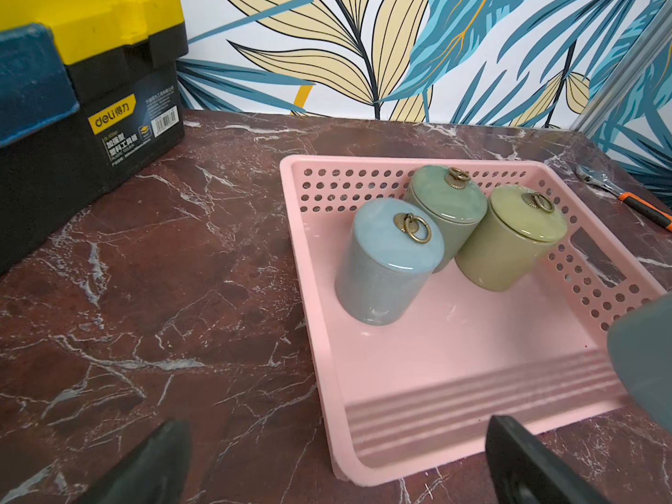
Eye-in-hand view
The Euclidean distance from the surface at (585,135) to the surface at (279,78) measures 73.1 centimeters.
As far as I can tell, the surface at (343,50) is 49.5 centimeters from the camera.
From the lens, the surface at (585,135) is about 74.7 centimeters away.
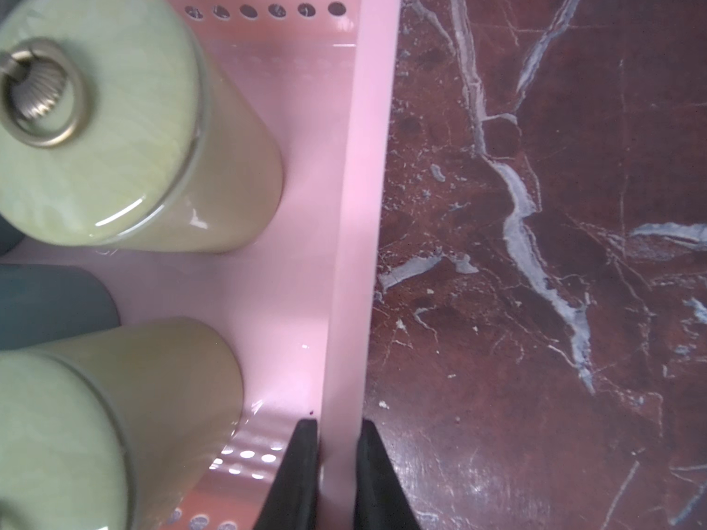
The Euclidean distance from the surface at (666,130) to the surface at (614,87) measures 3.0 centimeters.
As far as I can tell, the surface at (618,290) is 16.1 centimeters from the camera.
From the lens, the surface at (666,130) is about 16.0 centimeters away.
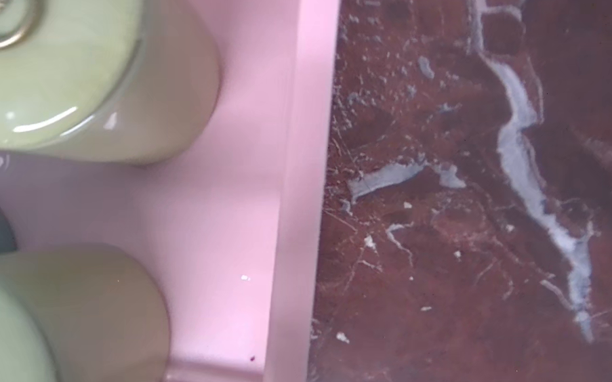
The Euclidean distance from the surface at (527,190) to the surface at (312,261) measures 12.1 centimeters.
As far as I can tell, the surface at (312,261) is 12.3 centimeters from the camera.
From the lens, the surface at (185,162) is about 20.9 centimeters away.
